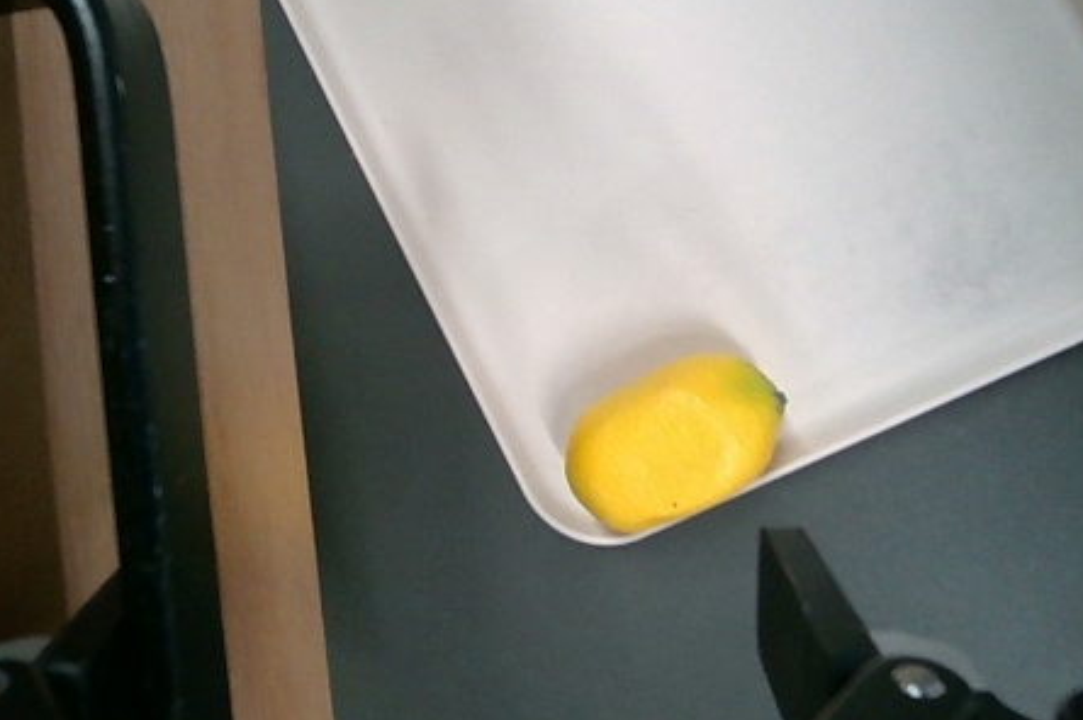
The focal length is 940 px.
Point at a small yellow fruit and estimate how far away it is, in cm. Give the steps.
Position in the image: (680, 439)
Opposite edges: (574, 493), (777, 391)
Span in pixels = sqrt((777 - 574)^2 + (493 - 391)^2) = 227 px
Physical span: about 8.2 cm
Depth = focal length * physical span / span in pixels = 940 * 8.2 / 227 = 34.0 cm
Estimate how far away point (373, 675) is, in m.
0.406
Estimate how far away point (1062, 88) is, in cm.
33.7
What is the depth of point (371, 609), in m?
0.406
